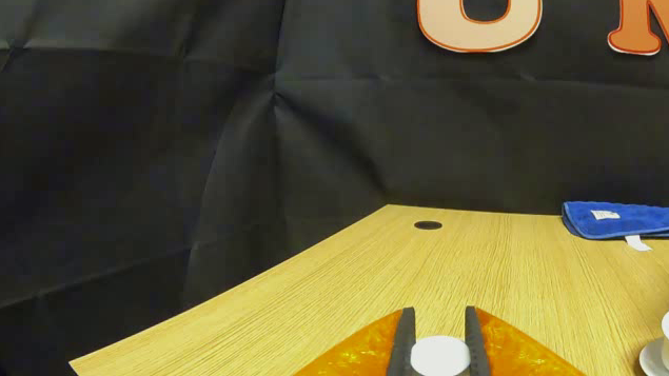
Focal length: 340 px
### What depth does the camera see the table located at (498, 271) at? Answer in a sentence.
The table located at (498, 271) has a depth from the camera of 16.8 in.

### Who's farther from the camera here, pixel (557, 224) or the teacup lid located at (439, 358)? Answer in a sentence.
Comparing pixel (557, 224) with the teacup lid located at (439, 358), the object at greater depth is pixel (557, 224).

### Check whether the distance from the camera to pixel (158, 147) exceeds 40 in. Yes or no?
no

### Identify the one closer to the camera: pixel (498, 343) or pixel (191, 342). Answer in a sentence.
Of the two, pixel (498, 343) and pixel (191, 342), the one nearest the camera is pixel (498, 343).

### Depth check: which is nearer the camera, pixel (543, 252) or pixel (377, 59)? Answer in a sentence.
For pixel (543, 252) versus pixel (377, 59), closer to the camera is pixel (543, 252).

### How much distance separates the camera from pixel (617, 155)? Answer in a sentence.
The distance between the lens and pixel (617, 155) is 20.1 in.

